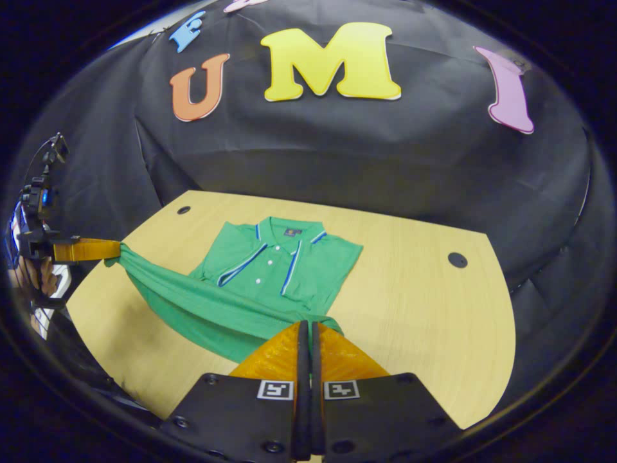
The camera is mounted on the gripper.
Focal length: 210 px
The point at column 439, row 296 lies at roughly 326 millimeters from the camera.
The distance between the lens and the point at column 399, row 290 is 354 millimeters.
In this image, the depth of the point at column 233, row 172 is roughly 654 millimeters.
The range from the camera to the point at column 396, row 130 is 398 millimeters.
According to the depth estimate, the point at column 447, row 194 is 452 millimeters from the camera.
